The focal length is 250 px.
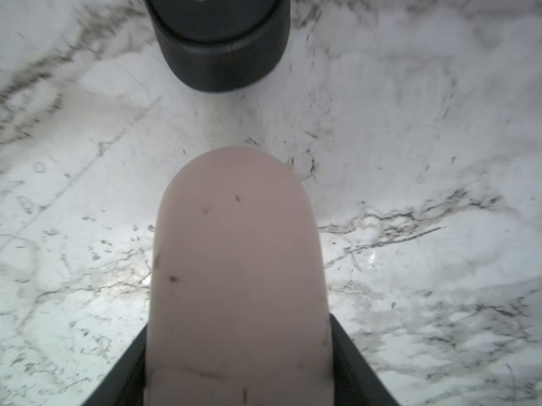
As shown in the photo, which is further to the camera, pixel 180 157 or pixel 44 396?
pixel 44 396

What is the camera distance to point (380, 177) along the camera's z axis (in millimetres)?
144

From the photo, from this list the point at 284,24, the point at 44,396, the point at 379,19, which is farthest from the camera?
the point at 44,396

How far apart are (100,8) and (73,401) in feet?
0.73

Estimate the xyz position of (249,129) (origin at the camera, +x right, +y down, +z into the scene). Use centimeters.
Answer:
(-1.2, -3.6, 12.6)

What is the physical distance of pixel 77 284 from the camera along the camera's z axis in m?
0.13

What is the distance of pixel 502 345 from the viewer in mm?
188

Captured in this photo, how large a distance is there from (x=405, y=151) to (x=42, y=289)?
0.724 ft

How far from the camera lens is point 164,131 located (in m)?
0.12

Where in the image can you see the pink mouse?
[234, 267]

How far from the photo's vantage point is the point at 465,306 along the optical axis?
17.6 centimetres

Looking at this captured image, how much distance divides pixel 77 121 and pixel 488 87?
211 millimetres

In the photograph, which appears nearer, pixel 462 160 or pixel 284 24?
pixel 284 24

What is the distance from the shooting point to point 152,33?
0.11 meters

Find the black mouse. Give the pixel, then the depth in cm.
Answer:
[220,39], 9.0 cm

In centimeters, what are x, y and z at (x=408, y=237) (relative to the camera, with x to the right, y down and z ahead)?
(7.8, 1.8, 15.7)

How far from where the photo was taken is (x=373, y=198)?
0.15 metres

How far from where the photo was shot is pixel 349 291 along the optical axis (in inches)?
6.30

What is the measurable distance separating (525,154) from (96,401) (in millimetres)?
218
